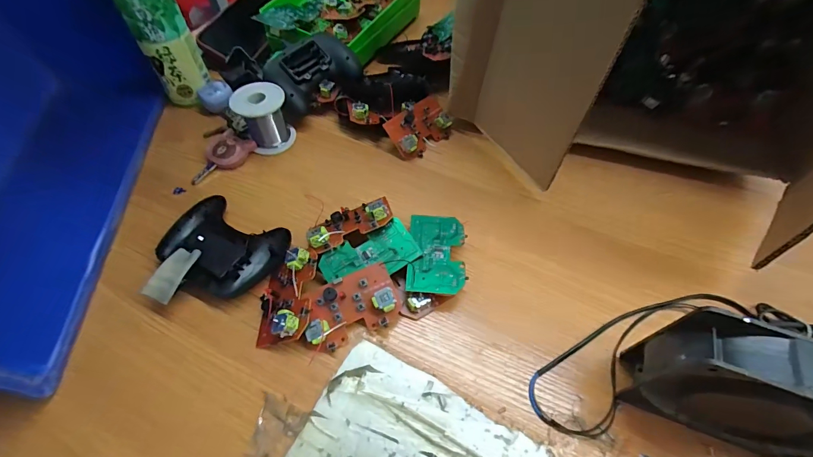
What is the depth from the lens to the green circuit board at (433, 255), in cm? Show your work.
Edge pixels: (436, 216), (436, 294)
True span across the line of sight ≈ 7.8 cm
Span in pixels = 294 - 216 = 78 px
Focal length ≈ 370 px
Depth = focal length × true span / span in pixels = 370 × 7.8 / 78 = 37.0 cm
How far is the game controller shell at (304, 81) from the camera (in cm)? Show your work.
Edge pixels: (284, 111), (359, 61)
True span across the line of sight ≈ 12.1 cm
Span in pixels = √((359 - 284)² + (111 - 61)²) = 90 px
Depth = focal length × true span / span in pixels = 370 × 12.1 / 90 = 49.7 cm
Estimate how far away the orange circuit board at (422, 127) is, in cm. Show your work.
Edge pixels: (397, 150), (448, 115)
True span across the line of sight ≈ 7.9 cm
Span in pixels = √((448 - 397)² + (150 - 115)²) = 62 px
Depth = focal length × true span / span in pixels = 370 × 7.9 / 62 = 47.1 cm
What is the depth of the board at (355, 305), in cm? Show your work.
Edge pixels: (303, 338), (400, 294)
True span across the line of sight ≈ 9.6 cm
Span in pixels = √((400 - 303)² + (338 - 294)²) = 107 px
Depth = focal length × true span / span in pixels = 370 × 9.6 / 107 = 33.2 cm
